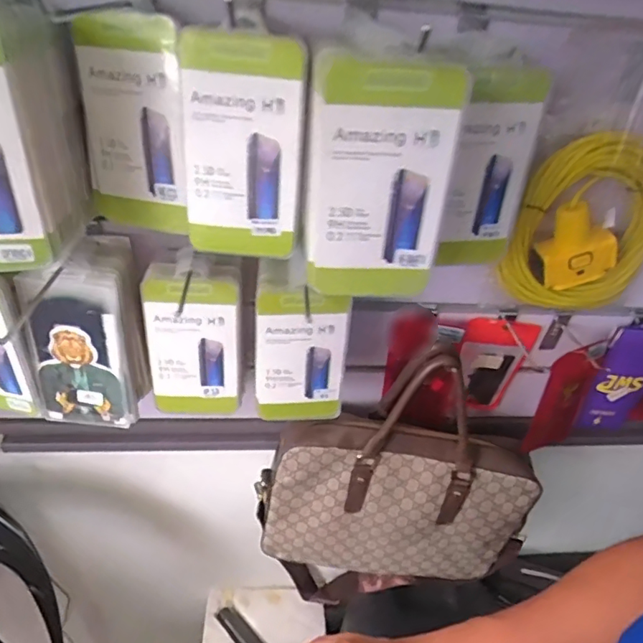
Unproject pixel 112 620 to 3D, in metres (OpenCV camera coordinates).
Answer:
(-0.444, 0.634, 1.084)

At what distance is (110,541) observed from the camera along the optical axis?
0.919 metres

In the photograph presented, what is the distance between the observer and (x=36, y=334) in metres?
0.491

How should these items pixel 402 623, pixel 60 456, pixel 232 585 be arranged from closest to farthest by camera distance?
1. pixel 60 456
2. pixel 402 623
3. pixel 232 585

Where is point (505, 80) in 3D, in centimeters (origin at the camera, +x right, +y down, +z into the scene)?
(15.3, -20.0, 42.5)

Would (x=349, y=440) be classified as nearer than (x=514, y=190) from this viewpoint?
No

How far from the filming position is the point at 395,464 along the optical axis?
0.650 meters

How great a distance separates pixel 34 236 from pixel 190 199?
0.390ft

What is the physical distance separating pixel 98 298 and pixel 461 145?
346 mm

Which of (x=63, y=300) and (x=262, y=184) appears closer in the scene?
(x=262, y=184)

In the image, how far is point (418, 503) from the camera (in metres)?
0.672

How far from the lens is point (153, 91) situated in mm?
400

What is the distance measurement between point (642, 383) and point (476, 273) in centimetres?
30.7

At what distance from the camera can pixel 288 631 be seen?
991 mm

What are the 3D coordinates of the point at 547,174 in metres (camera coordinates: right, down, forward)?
(0.214, -0.140, 0.484)

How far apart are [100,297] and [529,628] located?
1.506 feet

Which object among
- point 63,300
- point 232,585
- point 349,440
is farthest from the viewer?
point 232,585

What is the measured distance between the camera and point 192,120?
387 millimetres

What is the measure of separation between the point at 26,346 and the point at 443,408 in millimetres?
504

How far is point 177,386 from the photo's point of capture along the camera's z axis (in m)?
0.546

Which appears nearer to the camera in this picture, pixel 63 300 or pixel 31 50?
pixel 31 50

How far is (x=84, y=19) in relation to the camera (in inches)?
15.49

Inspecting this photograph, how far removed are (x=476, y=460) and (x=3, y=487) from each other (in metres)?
0.694
